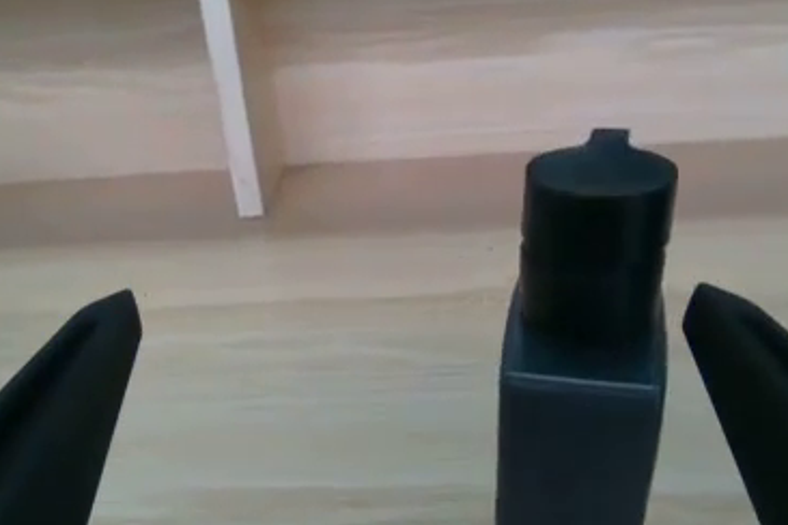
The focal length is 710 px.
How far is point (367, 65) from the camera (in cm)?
50.0
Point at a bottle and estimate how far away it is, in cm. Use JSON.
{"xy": [584, 489], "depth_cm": 15.4}
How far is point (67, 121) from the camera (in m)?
0.55
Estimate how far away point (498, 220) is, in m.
0.41
